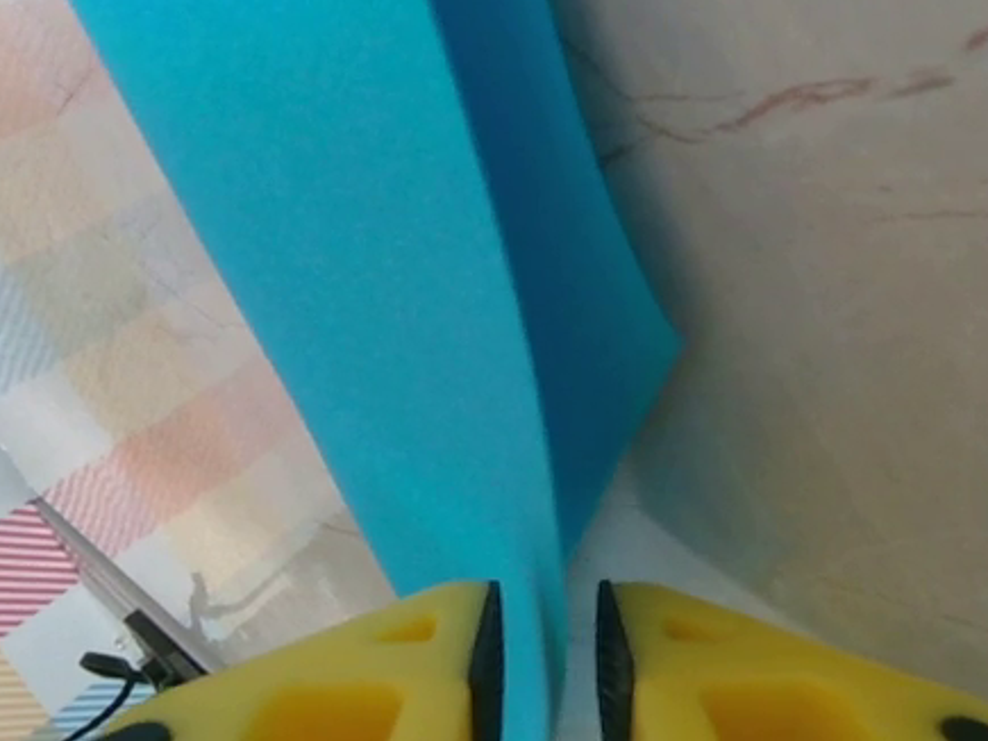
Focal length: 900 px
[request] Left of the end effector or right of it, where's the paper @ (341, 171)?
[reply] Hmm, left.
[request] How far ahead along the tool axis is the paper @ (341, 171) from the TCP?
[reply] Approx. 30 millimetres.
